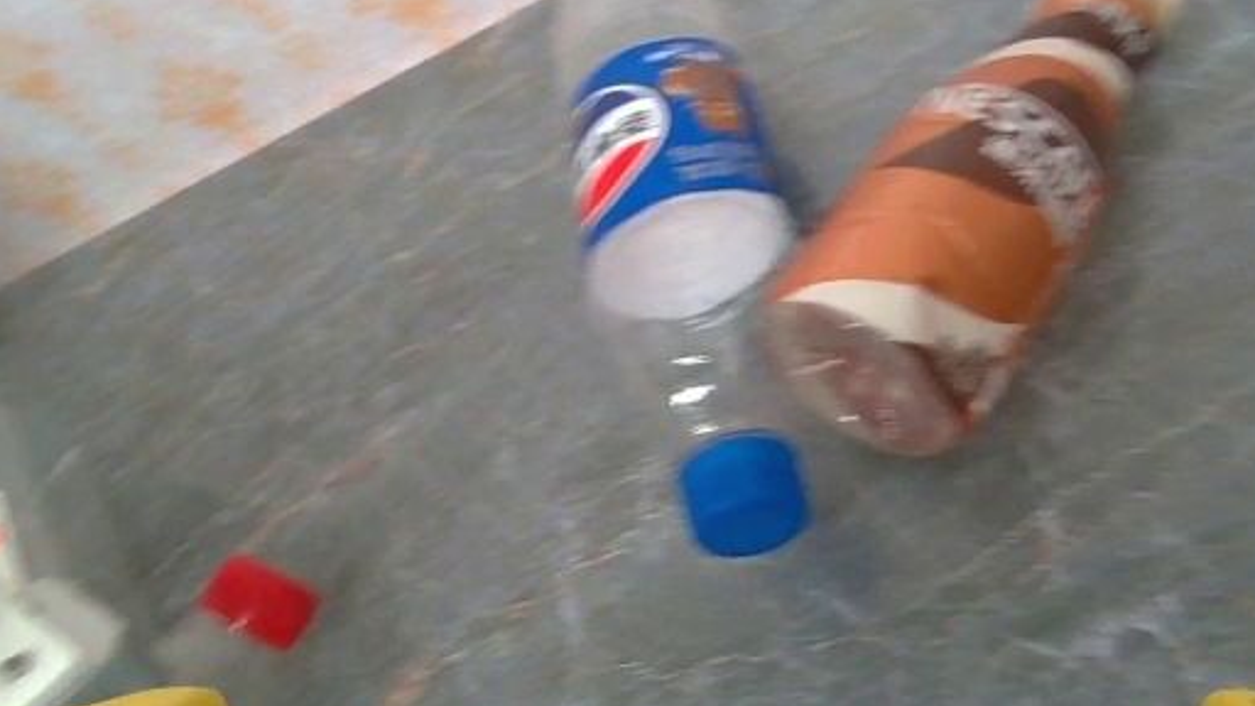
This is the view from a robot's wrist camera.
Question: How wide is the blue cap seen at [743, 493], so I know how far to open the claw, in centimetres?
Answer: 2.8 centimetres

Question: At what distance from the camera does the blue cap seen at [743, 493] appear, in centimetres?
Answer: 22.2 centimetres

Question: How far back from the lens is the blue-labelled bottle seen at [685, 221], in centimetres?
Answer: 26.3 centimetres

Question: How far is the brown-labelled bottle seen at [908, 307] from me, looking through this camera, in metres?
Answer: 0.202 metres

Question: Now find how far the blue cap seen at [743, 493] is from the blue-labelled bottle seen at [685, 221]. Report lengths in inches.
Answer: 3.2 inches

